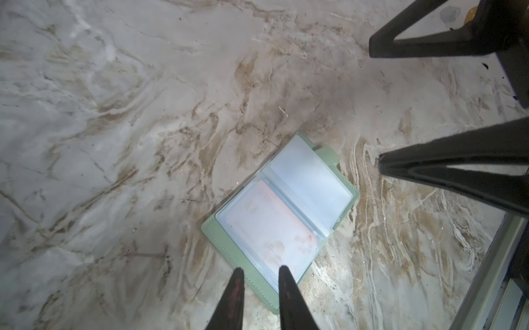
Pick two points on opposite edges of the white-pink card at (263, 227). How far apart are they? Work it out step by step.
Real size ≈ 9.3 cm
Edges: (236, 199), (304, 269)
Size in pixels = √((304 − 236)² + (269 − 199)²) = 98 px
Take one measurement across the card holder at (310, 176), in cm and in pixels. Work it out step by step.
Real size ≈ 10.1 cm
Edges: (250, 177), (320, 249)
Size in pixels = √((320 − 250)² + (249 − 177)²) = 100 px
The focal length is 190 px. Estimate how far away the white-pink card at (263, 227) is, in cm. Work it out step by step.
Distance = focal length × real size / size in pixels = 190 × 9.3 / 98 = 18.0 cm
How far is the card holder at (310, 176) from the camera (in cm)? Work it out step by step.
Distance = focal length × real size / size in pixels = 190 × 10.1 / 100 = 19.2 cm
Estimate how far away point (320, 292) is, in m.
0.190
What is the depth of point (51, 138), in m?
0.174
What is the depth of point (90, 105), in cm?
19.0
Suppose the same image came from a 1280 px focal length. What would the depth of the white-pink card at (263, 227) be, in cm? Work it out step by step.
Distance = focal length × real size / size in pixels = 1280 × 9.3 / 98 = 121.5 cm
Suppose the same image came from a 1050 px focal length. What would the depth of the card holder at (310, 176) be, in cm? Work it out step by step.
Distance = focal length × real size / size in pixels = 1050 × 10.1 / 100 = 106.0 cm
